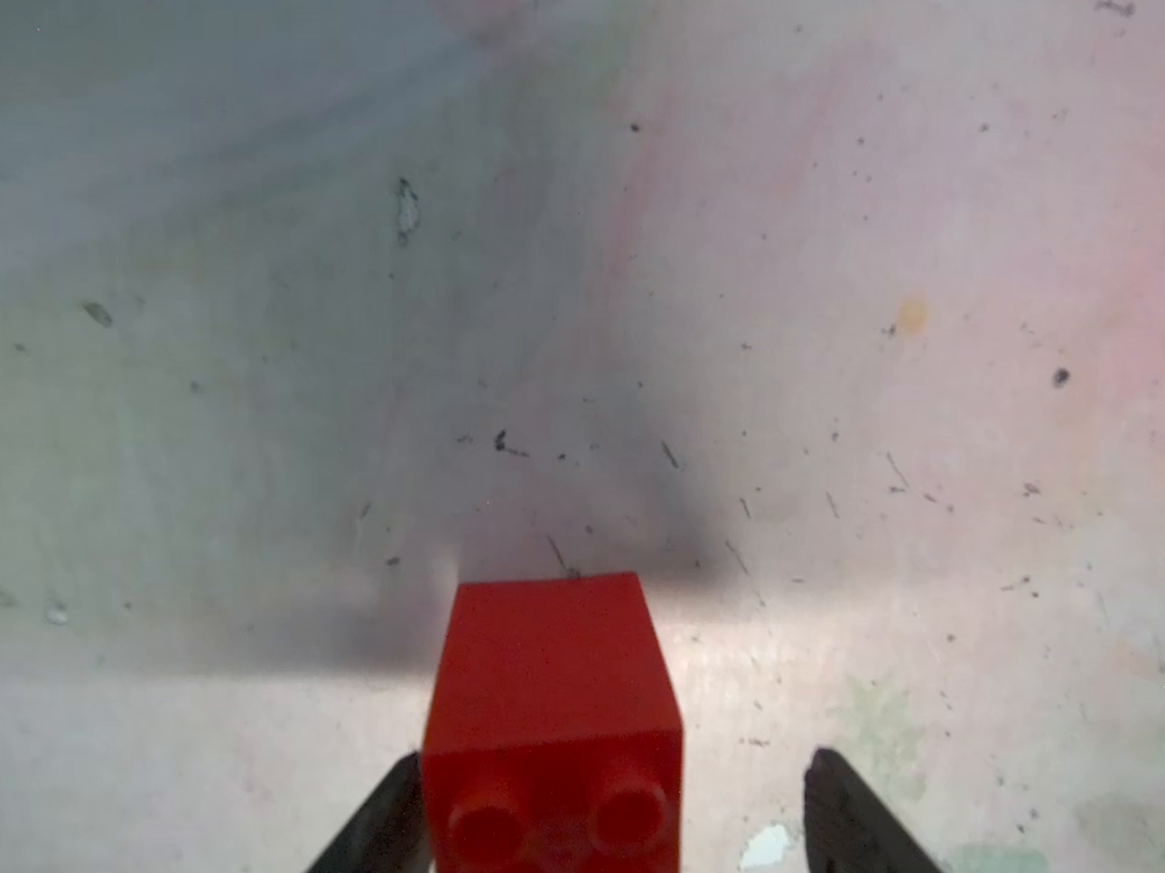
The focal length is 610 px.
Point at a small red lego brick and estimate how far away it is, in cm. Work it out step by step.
Position in the image: (556, 737)
Edges: (423, 747), (682, 747)
Size in the image = 682 - 423 = 259 px
Actual size ≈ 3.1 cm
Distance = focal length · actual size / size in the image = 610 · 3.1 / 259 = 7.3 cm
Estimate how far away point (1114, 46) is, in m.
0.10
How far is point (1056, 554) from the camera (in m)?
0.12
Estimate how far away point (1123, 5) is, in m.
0.09
